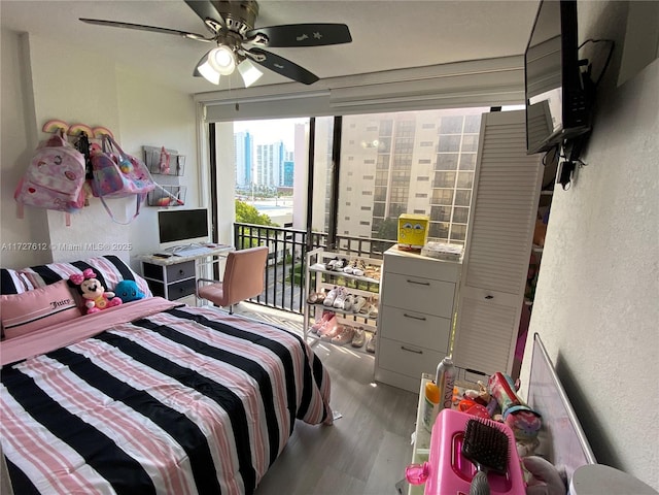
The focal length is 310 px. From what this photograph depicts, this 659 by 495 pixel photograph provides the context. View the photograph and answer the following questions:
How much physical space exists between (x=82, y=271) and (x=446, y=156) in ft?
9.62

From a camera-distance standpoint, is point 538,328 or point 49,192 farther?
point 49,192

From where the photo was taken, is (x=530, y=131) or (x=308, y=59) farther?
(x=308, y=59)

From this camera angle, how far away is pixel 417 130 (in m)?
2.61

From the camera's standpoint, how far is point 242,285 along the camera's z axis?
289 cm

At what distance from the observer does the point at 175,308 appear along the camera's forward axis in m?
2.19

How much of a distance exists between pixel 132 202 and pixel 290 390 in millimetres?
2291

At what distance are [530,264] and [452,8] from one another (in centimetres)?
155

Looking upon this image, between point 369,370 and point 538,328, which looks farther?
point 369,370

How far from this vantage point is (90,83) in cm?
239

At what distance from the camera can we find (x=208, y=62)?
65.3 inches

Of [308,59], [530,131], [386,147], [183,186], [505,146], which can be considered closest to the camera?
[530,131]

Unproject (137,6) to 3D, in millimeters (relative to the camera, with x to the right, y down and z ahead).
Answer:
(-1059, -1325, 1692)

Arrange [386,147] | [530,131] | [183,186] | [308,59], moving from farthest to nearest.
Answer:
1. [183,186]
2. [386,147]
3. [308,59]
4. [530,131]

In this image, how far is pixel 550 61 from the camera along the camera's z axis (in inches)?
35.2

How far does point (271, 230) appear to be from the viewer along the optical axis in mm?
3754

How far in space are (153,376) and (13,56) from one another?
2385mm

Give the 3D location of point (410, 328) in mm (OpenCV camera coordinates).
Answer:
(605, 605, 2297)

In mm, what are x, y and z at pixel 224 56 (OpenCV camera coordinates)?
(-535, -978, 1571)

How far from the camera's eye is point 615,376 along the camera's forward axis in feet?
2.13

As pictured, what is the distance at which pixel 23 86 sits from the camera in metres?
2.13

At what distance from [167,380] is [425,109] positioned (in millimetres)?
2512

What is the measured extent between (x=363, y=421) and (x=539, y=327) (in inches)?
50.4
